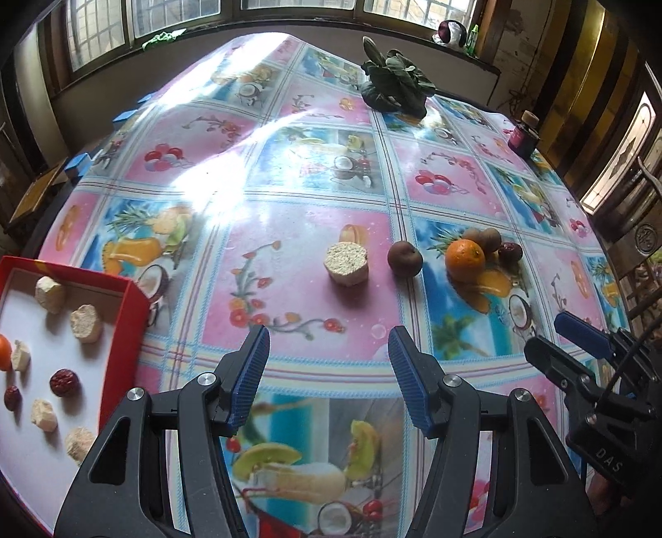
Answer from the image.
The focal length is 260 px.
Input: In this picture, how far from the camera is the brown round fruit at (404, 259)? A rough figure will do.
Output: 16 cm
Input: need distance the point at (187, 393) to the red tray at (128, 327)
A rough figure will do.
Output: 9 cm
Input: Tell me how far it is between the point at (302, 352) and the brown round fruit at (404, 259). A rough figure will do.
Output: 9 cm
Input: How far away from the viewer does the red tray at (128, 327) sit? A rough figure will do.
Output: 11 cm
